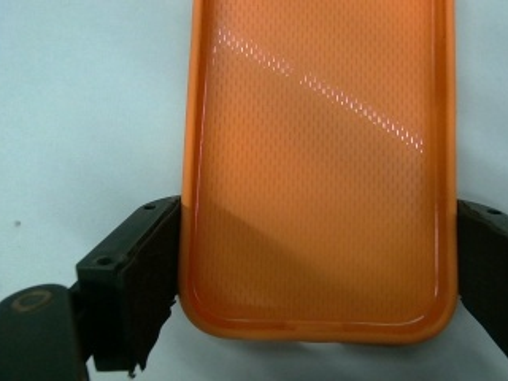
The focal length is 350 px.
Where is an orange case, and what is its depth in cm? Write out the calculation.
Location: (319, 234)
Edge pixels: (184, 171), (454, 171)
Size in the image = 454 - 184 = 270 px
True size ≈ 6.7 cm
Distance = focal length * true size / size in the image = 350 * 6.7 / 270 = 8.7 cm
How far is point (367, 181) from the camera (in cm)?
8.7
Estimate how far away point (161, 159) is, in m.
0.106
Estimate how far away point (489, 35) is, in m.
0.106
